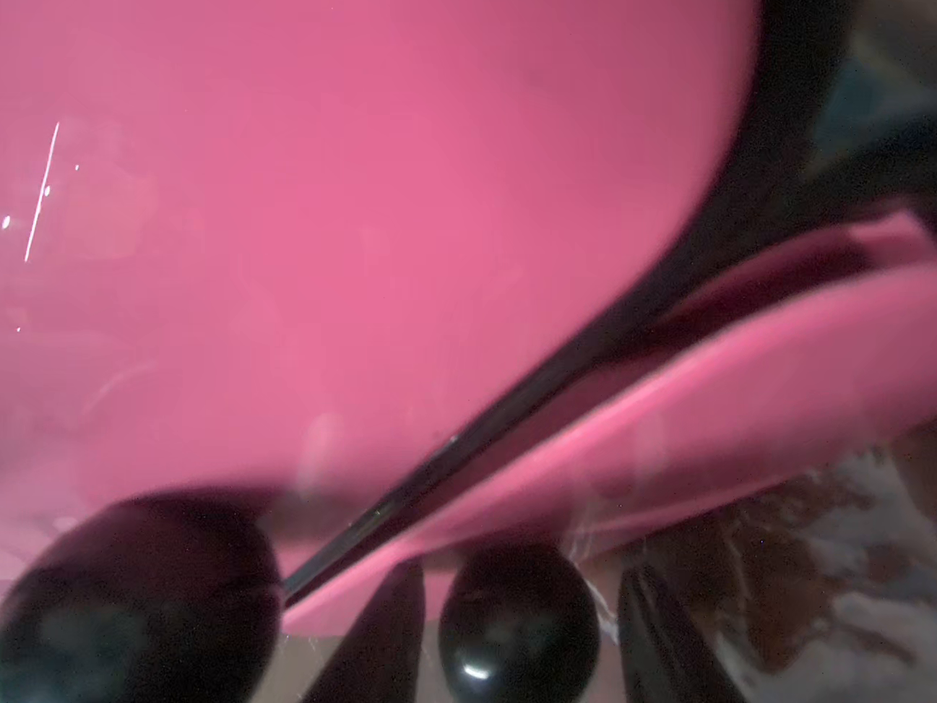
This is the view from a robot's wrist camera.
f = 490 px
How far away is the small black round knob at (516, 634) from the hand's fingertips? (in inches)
0.7 inches
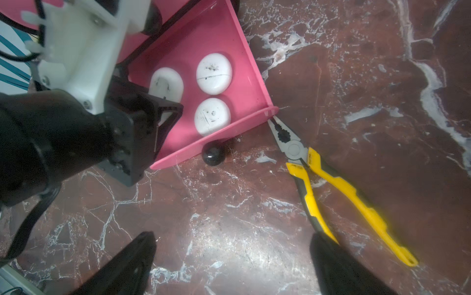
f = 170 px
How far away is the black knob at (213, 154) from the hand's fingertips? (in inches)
4.4 inches
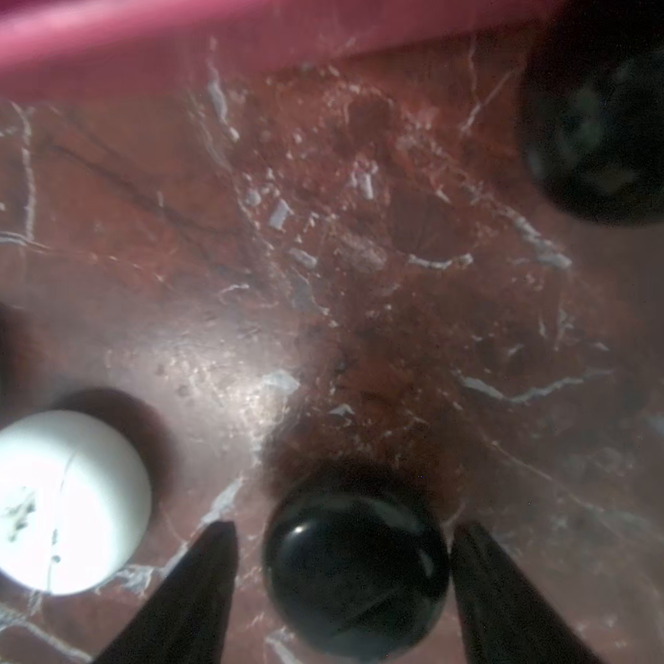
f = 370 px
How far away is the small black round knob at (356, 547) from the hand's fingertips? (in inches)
0.2 inches
